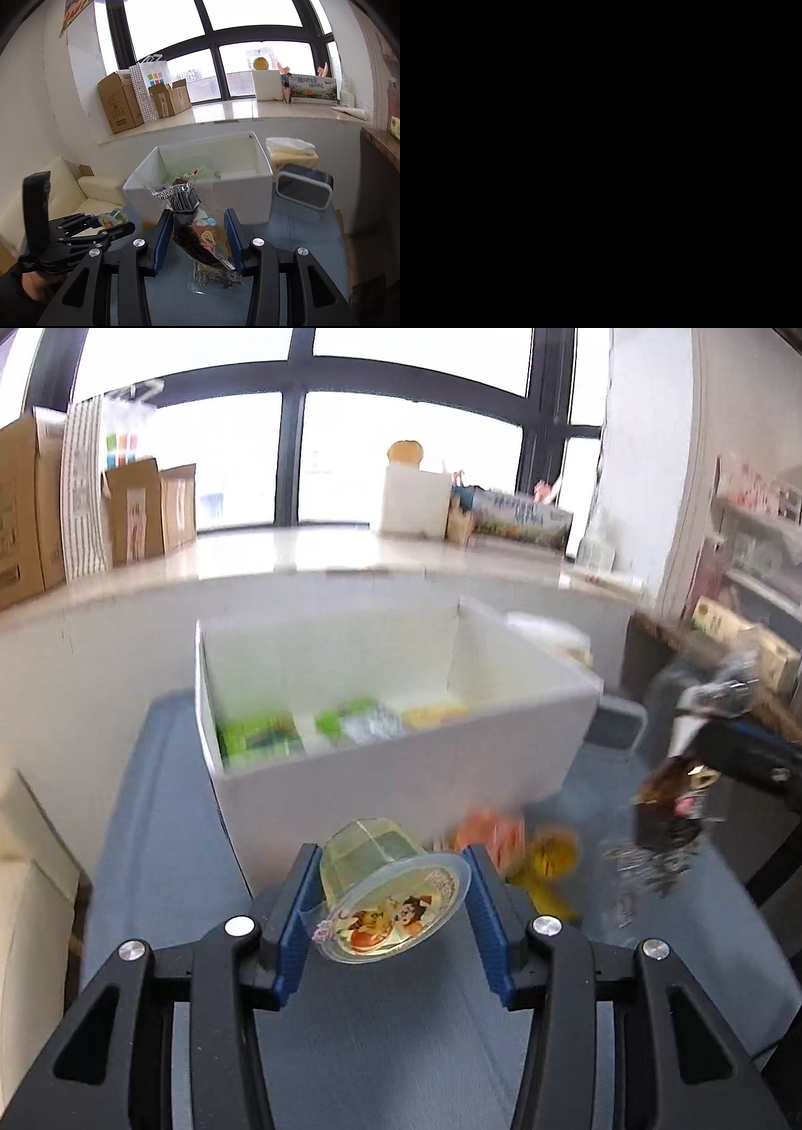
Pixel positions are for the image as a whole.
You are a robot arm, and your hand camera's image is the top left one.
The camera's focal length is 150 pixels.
Q: Give me the depth of the cream sofa near column 75, row 190.
(A) 154.7 centimeters (B) 239.4 centimeters (C) 100.0 centimeters
A: (C)
Q: How far into the scene is point column 294, row 106, counting from the camera?
(A) 27.7 centimeters (B) 54.7 centimeters (C) 38.9 centimeters
A: (B)
Q: How far apart, point to point, are point column 110, row 85 and the cream sofa near column 75, row 190?
(A) 41.9 centimeters (B) 89.9 centimeters
A: (B)
Q: Quick one: depth of point column 110, row 85?
(A) 72.8 centimeters (B) 311.9 centimeters (C) 150.7 centimeters (D) 35.2 centimeters
A: (A)
Q: Which is farther from the spot the photo was taken from, point column 146, row 223 or point column 66, row 171?
(A) point column 146, row 223 (B) point column 66, row 171
A: (B)
